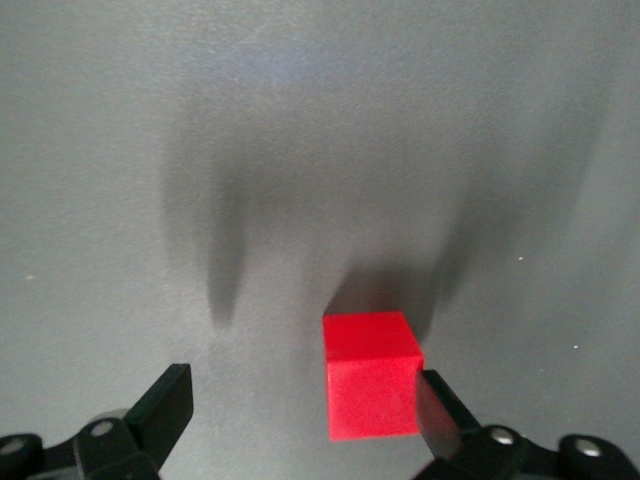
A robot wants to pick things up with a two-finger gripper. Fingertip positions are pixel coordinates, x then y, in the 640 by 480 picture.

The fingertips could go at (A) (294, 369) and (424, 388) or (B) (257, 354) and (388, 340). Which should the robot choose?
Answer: A

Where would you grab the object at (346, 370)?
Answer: [[297, 363], [427, 356]]

